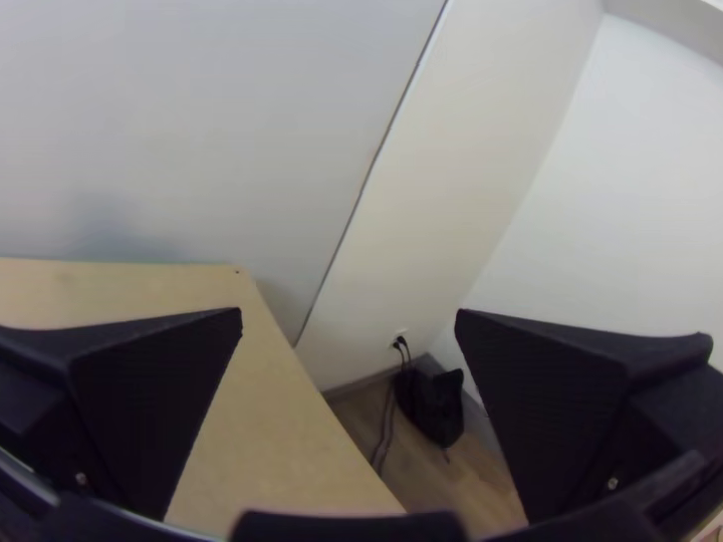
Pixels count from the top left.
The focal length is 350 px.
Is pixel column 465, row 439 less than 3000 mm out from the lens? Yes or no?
yes
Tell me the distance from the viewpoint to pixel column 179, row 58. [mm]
It's roughly 361 mm from the lens.
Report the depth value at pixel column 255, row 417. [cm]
Pixel column 255, row 417 sits about 36.1 cm away.
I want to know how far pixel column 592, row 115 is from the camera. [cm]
Pixel column 592, row 115 sits about 114.3 cm away.
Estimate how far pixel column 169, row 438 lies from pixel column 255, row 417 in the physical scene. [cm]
Roughly 33.3 cm in a straight line.
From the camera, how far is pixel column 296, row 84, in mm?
Looks like 502 mm.
